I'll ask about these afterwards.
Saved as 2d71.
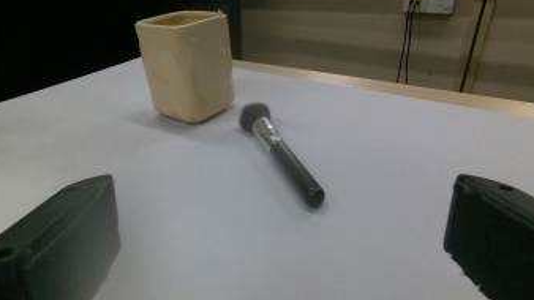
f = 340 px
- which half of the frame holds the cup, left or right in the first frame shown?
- Left.
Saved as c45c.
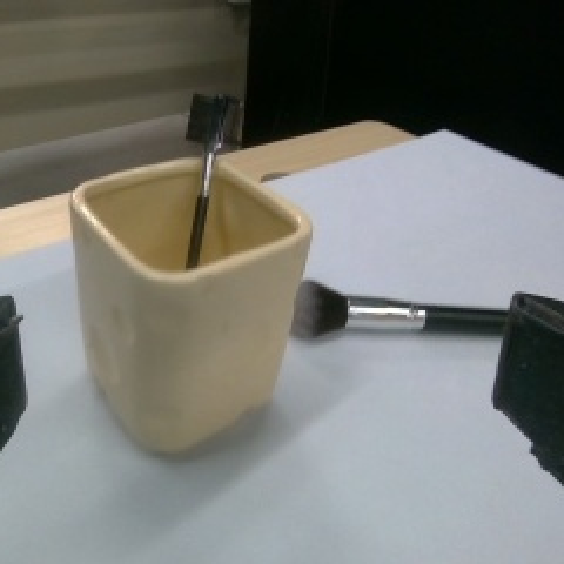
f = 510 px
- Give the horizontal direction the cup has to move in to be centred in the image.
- Right.
